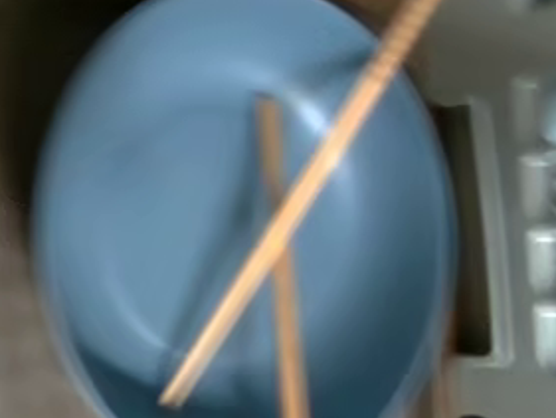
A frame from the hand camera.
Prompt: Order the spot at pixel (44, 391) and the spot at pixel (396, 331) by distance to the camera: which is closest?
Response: the spot at pixel (44, 391)

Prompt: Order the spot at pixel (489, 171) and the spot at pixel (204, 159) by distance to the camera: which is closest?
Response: the spot at pixel (204, 159)

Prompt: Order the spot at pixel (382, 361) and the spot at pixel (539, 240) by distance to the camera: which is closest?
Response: the spot at pixel (382, 361)

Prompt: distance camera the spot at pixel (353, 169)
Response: 13.0 inches

